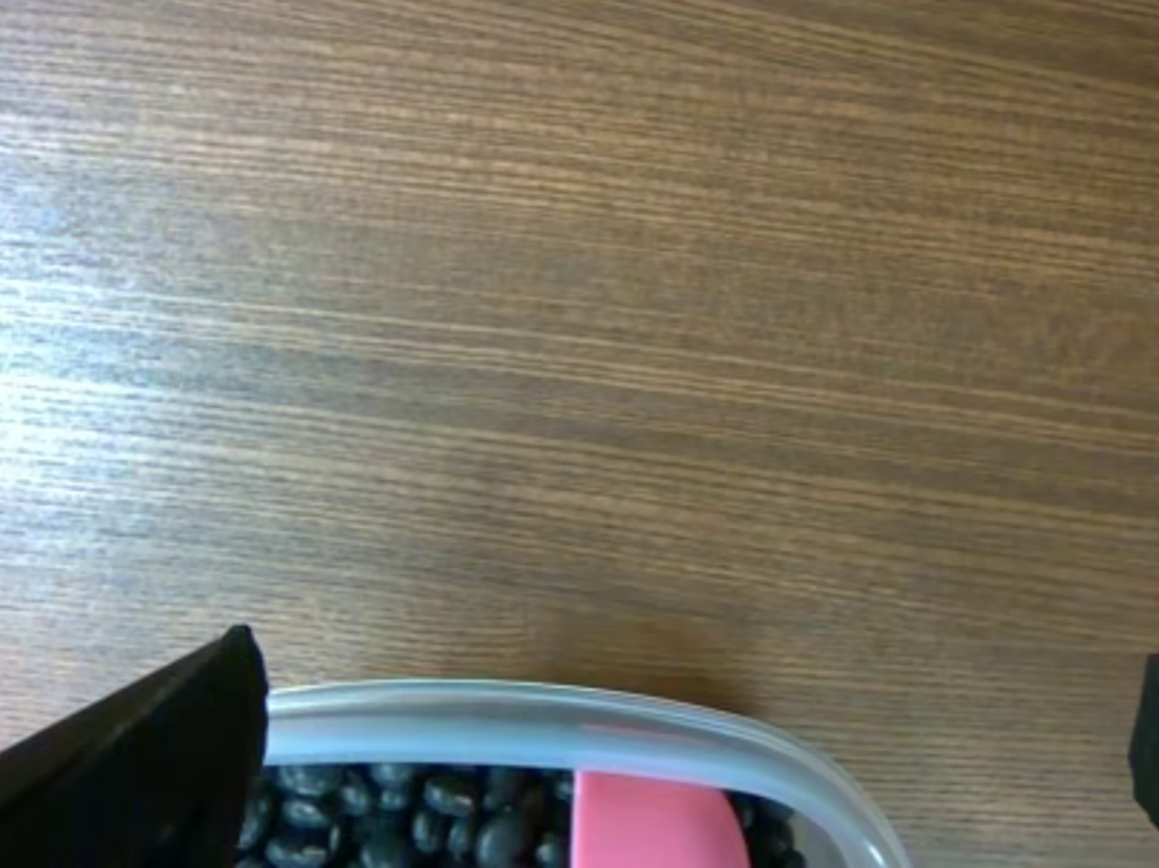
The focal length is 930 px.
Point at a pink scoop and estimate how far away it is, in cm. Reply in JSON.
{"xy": [652, 823], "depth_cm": 17.2}
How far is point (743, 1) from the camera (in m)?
0.252
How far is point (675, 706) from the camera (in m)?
0.172
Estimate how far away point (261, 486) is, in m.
0.236
